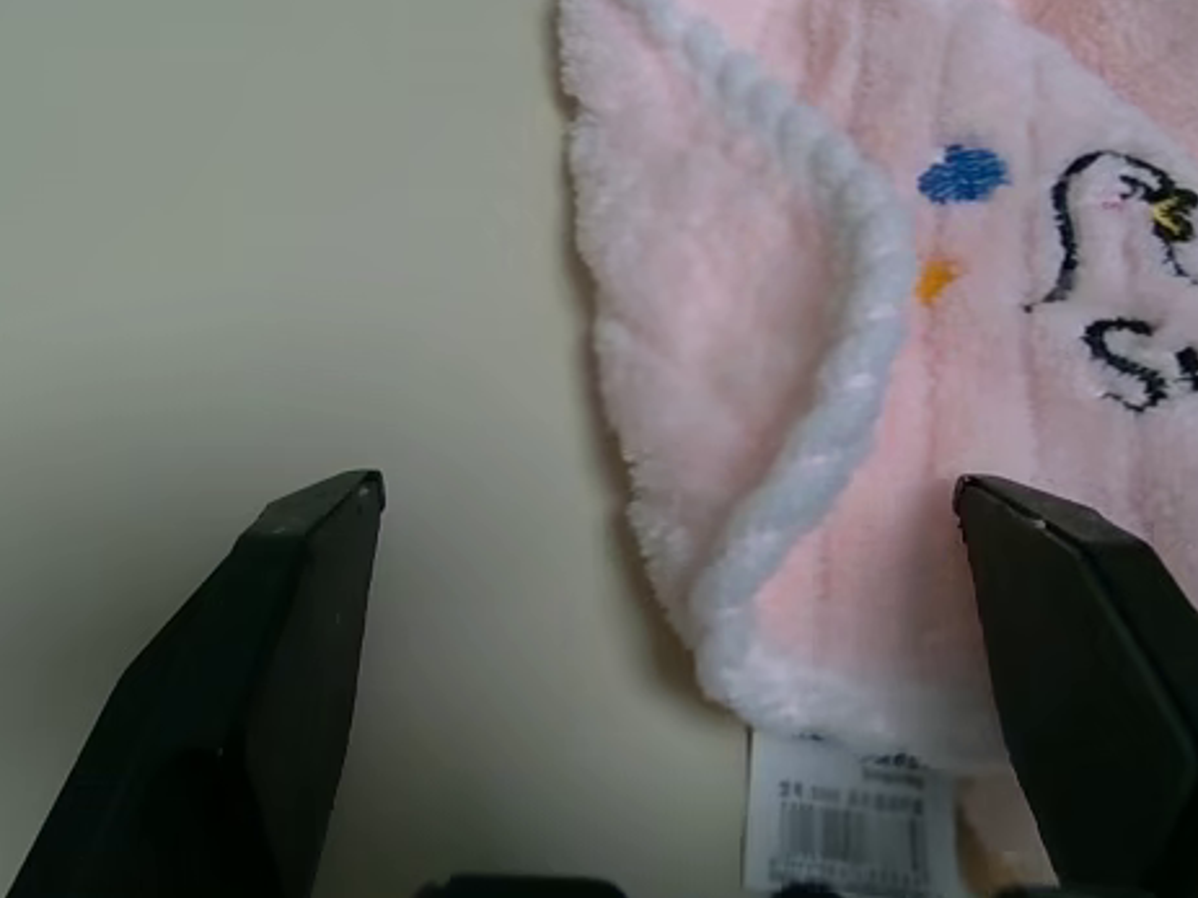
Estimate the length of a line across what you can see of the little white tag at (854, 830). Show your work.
True size ≈ 2.5 cm
Edge pixels: (746, 819), (957, 842)
Apparent size = √((957 - 746)² + (842 - 819)²) = 212 px
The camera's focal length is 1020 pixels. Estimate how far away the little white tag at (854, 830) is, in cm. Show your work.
Depth = focal length × true size / apparent size = 1020 × 2.5 / 212 = 12.0 cm
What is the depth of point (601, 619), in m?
0.126
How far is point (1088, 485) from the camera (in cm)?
12.1
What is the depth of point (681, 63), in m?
0.155
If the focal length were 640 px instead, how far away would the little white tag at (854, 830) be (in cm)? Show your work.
Depth = focal length × true size / apparent size = 640 × 2.5 / 212 = 7.5 cm
